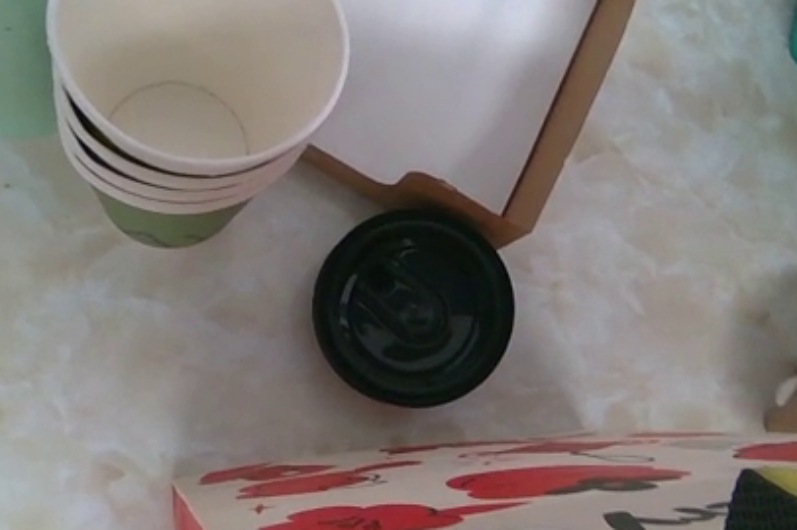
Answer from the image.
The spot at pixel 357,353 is 1.0 inches above the table.
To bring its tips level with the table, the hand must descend 10.5 inches.
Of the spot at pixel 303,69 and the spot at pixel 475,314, the spot at pixel 475,314 is lower.
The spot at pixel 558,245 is 0.0 inches above the table.
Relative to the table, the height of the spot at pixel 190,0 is 4.7 inches.
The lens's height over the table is 14.3 inches.
